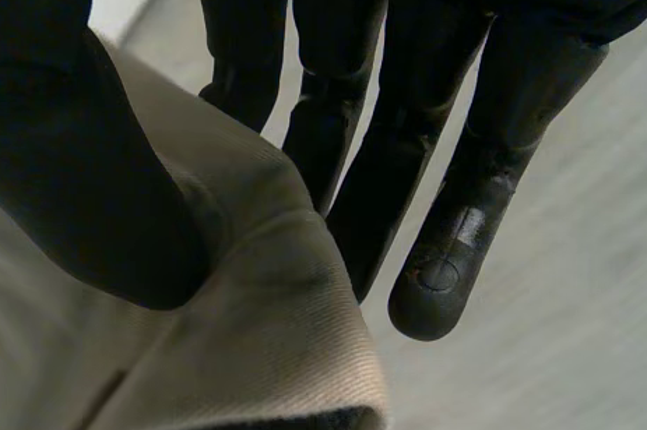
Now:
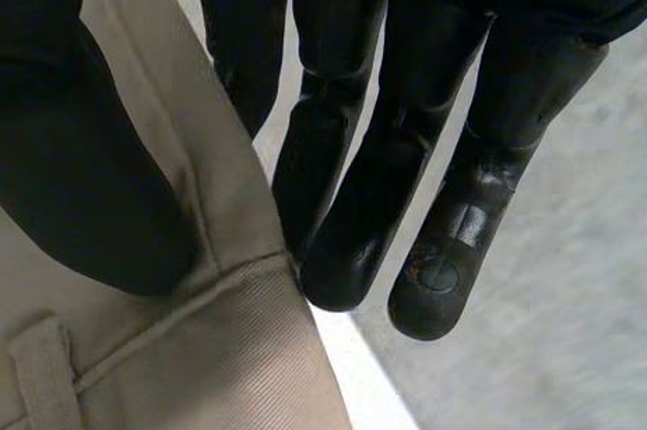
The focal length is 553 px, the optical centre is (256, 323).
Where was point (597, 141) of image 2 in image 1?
[547, 235]
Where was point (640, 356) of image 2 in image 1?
[623, 421]
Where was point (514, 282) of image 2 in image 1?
[497, 364]
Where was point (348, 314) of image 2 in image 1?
hidden
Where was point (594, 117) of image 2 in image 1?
[541, 215]
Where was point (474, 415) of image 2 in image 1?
out of view
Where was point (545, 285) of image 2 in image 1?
[526, 364]
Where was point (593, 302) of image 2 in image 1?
[571, 375]
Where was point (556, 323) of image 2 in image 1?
[542, 398]
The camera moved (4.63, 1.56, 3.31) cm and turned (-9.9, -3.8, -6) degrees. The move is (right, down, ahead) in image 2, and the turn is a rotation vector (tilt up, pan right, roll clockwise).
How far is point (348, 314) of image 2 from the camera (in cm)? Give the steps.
Same point in image 1: hidden, so can't triangulate
Depth by eye ≈ 72.9 cm
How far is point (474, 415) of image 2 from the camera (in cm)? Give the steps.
Same point in image 1: out of view, so can't triangulate
Depth by eye ≈ 67.1 cm
